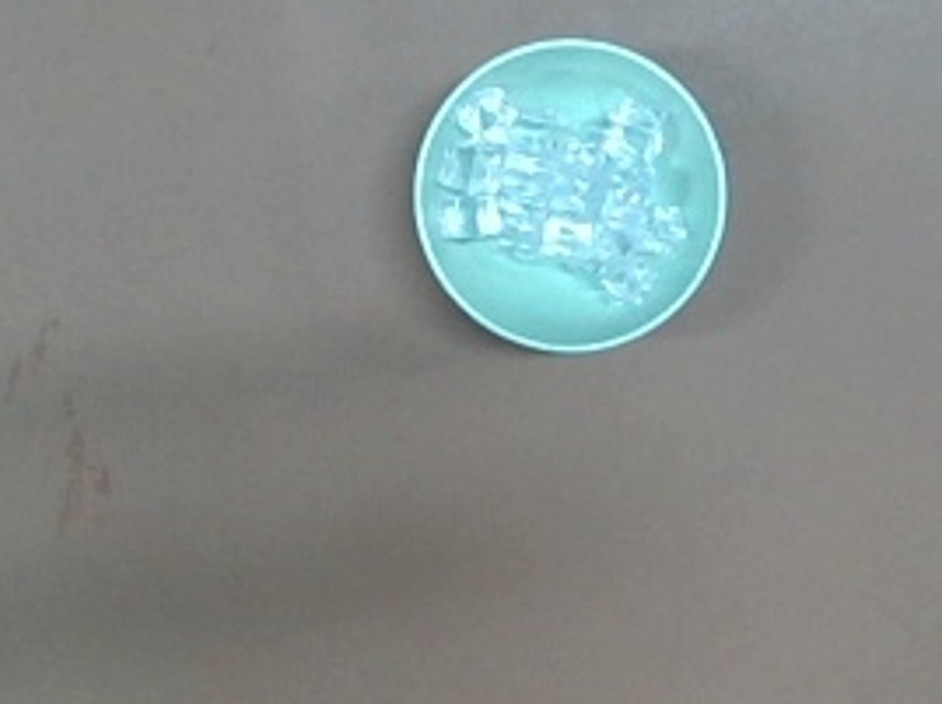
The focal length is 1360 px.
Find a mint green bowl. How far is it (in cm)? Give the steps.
Location: (537, 306)
Endpoints: (414, 196), (726, 196)
Span in the image = 726 - 414 = 312 px
True span ~ 13.7 cm
Depth = focal length * true span / span in the image = 1360 * 13.7 / 312 = 59.7 cm
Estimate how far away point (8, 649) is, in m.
0.66
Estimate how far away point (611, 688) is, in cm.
67.9
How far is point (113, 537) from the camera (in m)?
0.65
